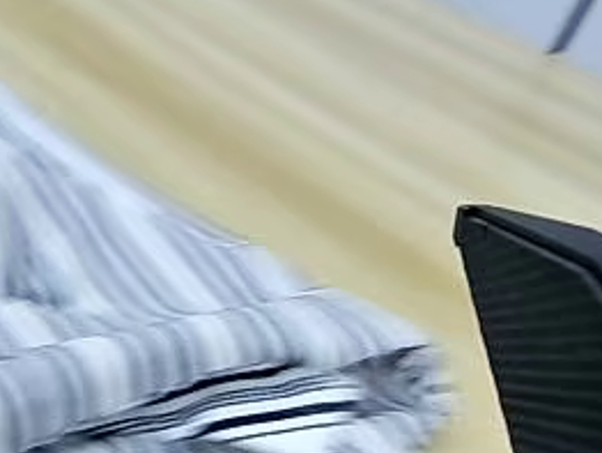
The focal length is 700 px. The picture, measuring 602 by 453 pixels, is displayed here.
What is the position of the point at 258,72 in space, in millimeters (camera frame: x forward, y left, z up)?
(481, 30, 108)

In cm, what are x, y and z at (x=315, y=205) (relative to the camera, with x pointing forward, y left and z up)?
(35.8, -0.7, 1.1)

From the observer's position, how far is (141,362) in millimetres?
206

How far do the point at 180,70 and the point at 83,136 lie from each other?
0.125m

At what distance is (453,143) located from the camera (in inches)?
19.26

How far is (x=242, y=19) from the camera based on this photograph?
56.4 cm

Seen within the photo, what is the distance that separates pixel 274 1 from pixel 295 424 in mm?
495

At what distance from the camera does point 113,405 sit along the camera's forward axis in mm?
196

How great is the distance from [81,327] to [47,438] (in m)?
0.048

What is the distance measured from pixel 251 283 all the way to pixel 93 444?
0.103 meters

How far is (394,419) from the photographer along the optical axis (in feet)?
0.820

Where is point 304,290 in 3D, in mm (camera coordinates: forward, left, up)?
(287, -1, -26)

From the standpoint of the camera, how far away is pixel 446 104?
0.553 meters

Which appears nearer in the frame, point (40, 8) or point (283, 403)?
point (283, 403)

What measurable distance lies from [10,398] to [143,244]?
0.354ft

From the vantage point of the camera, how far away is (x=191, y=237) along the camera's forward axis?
0.293m

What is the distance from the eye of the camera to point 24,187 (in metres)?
0.278

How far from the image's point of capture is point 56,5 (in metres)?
0.457

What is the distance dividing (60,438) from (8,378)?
0.024m
